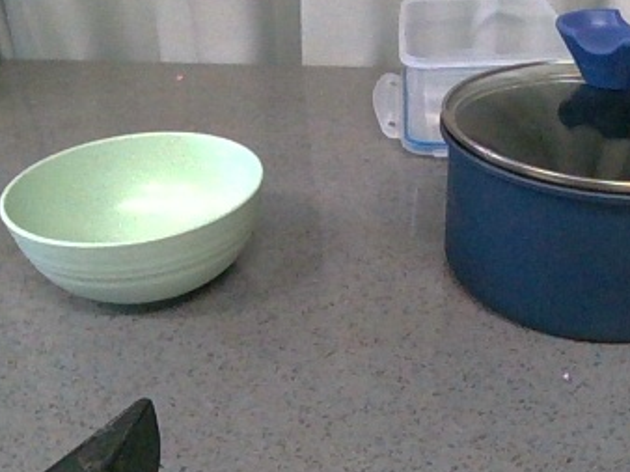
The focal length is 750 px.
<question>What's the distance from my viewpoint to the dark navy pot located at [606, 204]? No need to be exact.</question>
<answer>~311 mm</answer>
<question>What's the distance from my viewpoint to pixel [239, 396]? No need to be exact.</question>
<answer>~338 mm</answer>
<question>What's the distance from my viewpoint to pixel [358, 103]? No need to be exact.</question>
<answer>~662 mm</answer>
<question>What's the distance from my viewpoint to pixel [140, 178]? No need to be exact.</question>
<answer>~466 mm</answer>
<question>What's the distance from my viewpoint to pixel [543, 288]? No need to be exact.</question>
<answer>~349 mm</answer>
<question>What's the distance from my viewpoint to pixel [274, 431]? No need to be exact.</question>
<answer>~317 mm</answer>
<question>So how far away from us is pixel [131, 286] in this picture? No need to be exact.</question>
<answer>~370 mm</answer>
